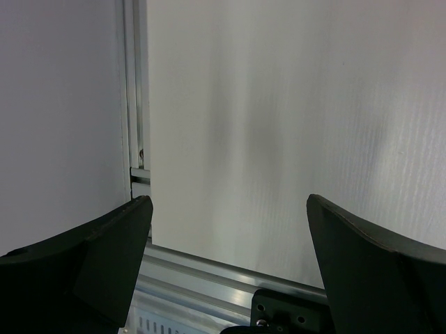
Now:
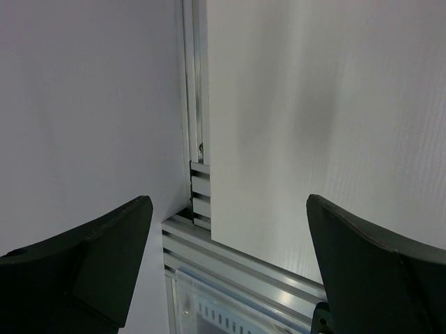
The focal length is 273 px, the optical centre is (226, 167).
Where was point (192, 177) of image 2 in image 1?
[132, 184]
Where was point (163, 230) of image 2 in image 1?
hidden
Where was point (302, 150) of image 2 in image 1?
[233, 147]
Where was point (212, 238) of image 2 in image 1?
[153, 243]
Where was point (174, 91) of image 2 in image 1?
[115, 100]
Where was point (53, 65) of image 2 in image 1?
out of view
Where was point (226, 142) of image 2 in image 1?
[166, 145]
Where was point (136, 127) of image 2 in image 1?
[74, 132]
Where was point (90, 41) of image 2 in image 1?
[29, 42]
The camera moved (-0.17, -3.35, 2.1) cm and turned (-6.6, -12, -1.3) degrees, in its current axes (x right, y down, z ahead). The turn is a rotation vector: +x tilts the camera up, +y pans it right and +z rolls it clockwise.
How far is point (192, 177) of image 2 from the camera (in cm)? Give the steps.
In image 1: (132, 184)
Lens distortion: small
With the camera's turn undone = (132, 184) rotated by (6.6, 12, 1.3) degrees = (193, 151)
Shift in y = 151 − 177 = -26 px
Pixels from centre = 151 − 167 = -16 px
Depth = (focal length × move down − pixels from centre × move ahead) ÷ shift = (273 × (-3.35) − (-16) × 2.1) ÷ (-26) = (-914.55 − (-33.6)) ÷ (-26) = -880.95 ÷ (-26) = 33.9 cm
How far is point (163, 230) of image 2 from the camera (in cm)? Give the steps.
In image 1: hidden, so can't triangulate
Estimated depth ≈ 37.0 cm
